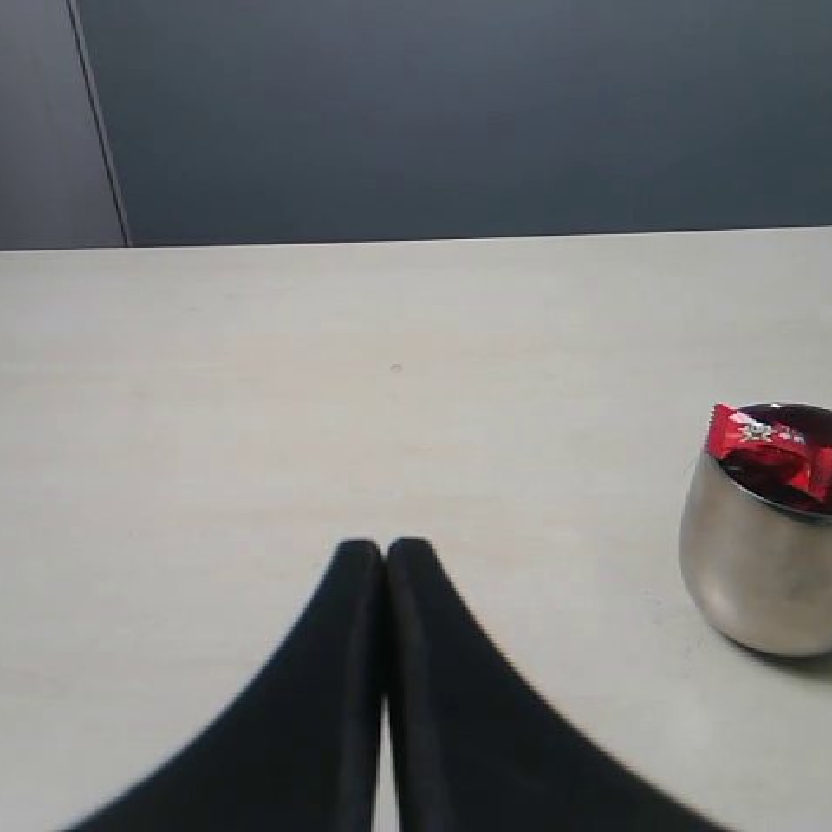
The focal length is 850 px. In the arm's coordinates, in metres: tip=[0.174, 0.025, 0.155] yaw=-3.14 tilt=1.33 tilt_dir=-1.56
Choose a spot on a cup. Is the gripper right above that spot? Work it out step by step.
Cup: at (793, 548)
Spot straight below the gripper: below the picture
Gap right in the picture ≈ 0.140 m
Gap up in the picture ≈ 0.134 m
Picture right, in the arm's axes = (cos(yaw), sin(yaw)) = (cos(-3.14), sin(-3.14)) = (-1.000, -0.002)
Picture up, in the arm's axes = (-sin(yaw), cos(yaw)) = (0.002, -1.000)
Move = gap right × picture right + gap up × picture up = 0.140 × (-1.000, -0.002) + 0.134 × (0.002, -1.000) = (-0.140, -0.134) m
Target = tip + move = (0.174, 0.025) + (-0.140, -0.134) = (0.034, -0.109) m
Distance to move = √((-0.140)² + (-0.134)²) = 0.194 m
Lined up (within 0.02 m)? 0.194 ≥ 0.02, so no
